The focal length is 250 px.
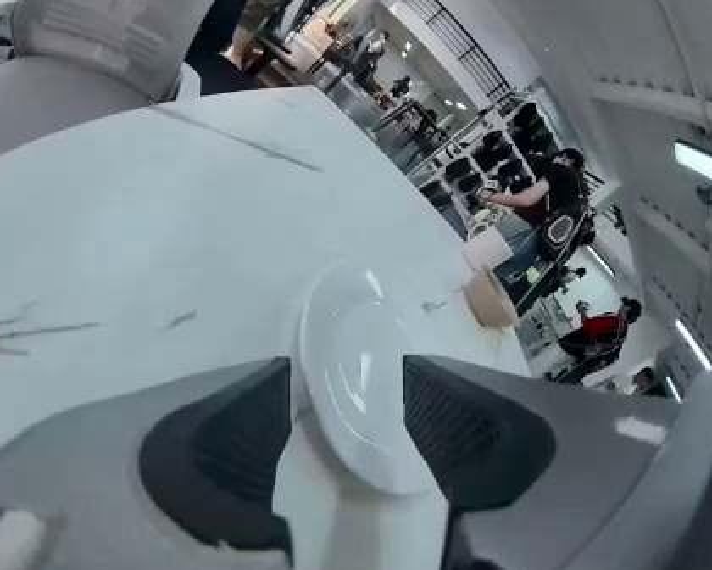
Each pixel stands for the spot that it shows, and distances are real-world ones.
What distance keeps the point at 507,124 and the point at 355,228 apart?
2.70m

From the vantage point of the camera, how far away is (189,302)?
0.329ft

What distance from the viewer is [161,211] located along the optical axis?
104 mm

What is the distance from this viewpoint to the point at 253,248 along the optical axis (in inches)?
5.57

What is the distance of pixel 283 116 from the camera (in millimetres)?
259

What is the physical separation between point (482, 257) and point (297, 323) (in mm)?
518

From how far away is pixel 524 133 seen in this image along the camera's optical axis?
197.4cm

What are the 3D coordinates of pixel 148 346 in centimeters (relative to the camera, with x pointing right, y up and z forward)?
(-7.6, -2.6, 8.1)

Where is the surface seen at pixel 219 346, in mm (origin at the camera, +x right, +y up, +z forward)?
(-58, -28, 103)

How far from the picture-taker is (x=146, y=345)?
0.08 metres

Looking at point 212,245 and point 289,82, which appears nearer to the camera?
point 212,245

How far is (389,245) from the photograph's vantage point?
288mm

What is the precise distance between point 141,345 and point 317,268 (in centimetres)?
11.6

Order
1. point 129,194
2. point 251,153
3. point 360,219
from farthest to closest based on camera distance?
point 360,219 → point 251,153 → point 129,194

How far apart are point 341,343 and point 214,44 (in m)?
1.32

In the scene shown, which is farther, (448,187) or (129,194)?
(448,187)

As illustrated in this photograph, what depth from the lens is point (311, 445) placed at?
0.11 metres

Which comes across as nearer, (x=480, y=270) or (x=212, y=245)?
(x=212, y=245)

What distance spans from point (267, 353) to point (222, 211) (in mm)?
85

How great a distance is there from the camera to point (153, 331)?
0.08m

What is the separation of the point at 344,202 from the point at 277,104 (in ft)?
0.54

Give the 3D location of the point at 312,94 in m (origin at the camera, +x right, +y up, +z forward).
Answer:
(-0.082, 0.364, 0.402)

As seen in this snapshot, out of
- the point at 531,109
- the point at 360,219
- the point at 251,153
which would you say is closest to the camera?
the point at 251,153
